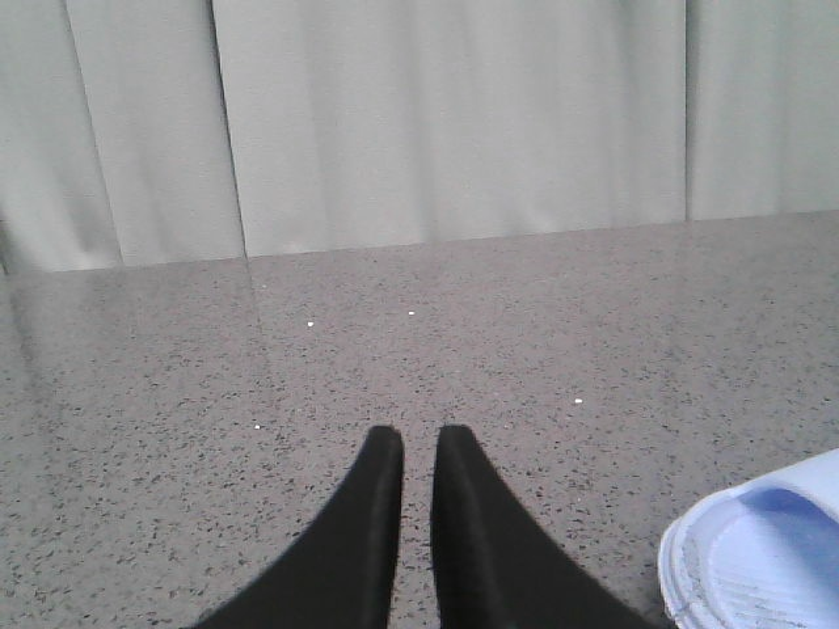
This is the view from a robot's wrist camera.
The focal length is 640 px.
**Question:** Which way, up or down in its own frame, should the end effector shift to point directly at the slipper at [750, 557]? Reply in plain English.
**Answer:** Shift down.

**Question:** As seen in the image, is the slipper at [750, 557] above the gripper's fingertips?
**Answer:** No.

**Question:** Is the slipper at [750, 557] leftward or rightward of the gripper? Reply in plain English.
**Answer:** Pretty sure it's right.

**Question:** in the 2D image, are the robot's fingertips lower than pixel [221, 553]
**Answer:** No.

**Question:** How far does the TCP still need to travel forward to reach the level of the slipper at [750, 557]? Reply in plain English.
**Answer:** I'd say 6.1 cm.

